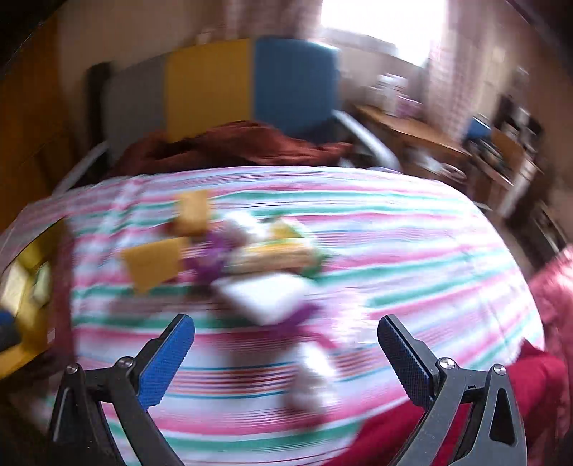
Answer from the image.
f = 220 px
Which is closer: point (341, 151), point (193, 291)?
point (193, 291)
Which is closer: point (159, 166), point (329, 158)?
point (159, 166)
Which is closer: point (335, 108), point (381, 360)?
point (381, 360)
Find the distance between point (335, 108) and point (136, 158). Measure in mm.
804
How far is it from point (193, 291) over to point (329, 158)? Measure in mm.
493
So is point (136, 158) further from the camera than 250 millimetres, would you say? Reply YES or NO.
YES
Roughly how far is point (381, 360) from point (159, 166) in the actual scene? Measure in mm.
612
